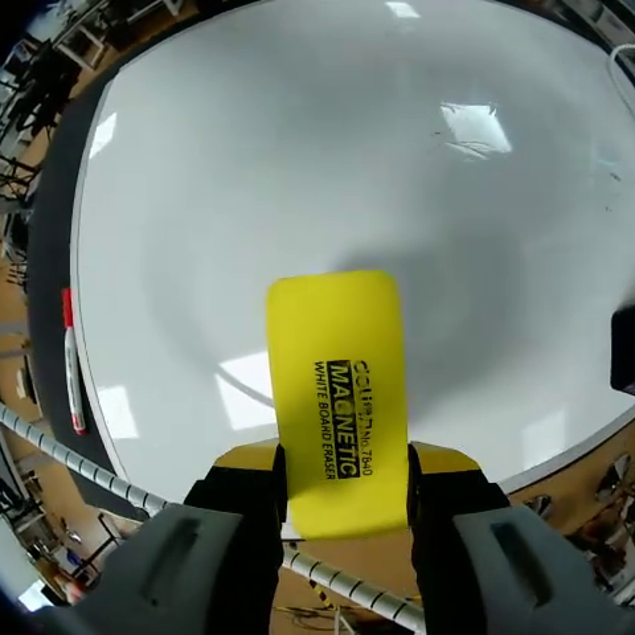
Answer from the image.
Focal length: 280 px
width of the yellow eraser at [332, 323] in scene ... 0.05 metres
